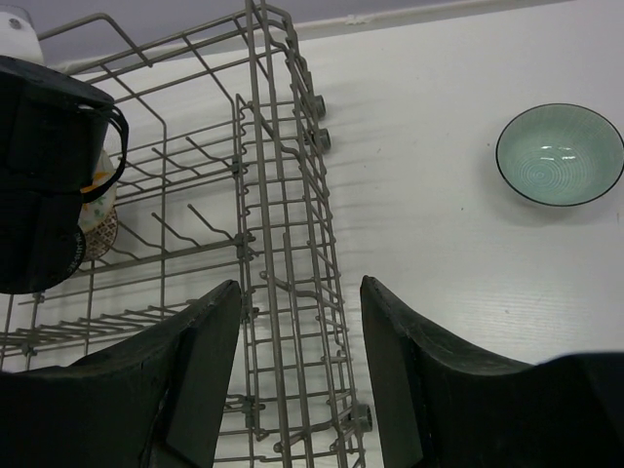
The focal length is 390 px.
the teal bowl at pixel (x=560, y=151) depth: 40 cm
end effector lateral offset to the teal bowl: Right: 27 cm
